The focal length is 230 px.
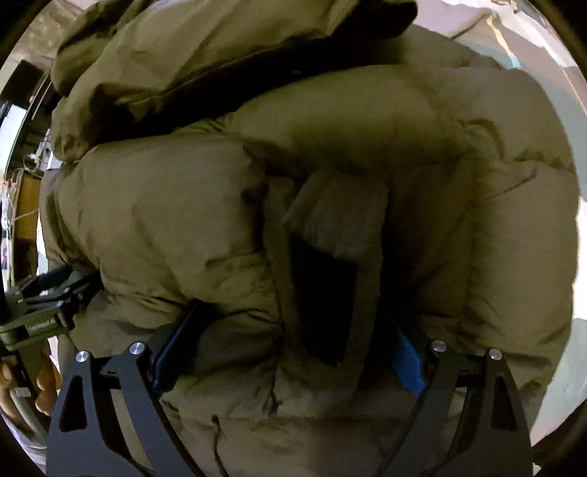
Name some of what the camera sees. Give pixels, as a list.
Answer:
- jacket (183, 220)

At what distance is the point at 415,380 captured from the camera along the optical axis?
0.196ft

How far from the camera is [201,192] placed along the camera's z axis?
89 mm

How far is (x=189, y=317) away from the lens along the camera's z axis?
0.302ft

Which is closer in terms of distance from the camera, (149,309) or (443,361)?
(443,361)

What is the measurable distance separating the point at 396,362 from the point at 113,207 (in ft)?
0.50

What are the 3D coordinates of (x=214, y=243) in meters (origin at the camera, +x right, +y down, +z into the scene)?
(-0.032, 0.002, 0.091)

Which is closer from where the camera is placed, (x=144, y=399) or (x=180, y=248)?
(x=144, y=399)

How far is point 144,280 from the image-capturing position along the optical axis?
10.0 cm

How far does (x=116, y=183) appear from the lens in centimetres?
9.0

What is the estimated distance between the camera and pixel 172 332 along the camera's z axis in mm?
82

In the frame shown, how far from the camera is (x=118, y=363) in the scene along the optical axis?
0.06 meters

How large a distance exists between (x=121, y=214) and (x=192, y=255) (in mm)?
45

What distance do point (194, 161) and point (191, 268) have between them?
48mm

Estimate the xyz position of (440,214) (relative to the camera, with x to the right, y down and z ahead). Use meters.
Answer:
(0.061, -0.010, 0.077)

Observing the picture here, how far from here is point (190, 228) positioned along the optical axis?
0.300 ft
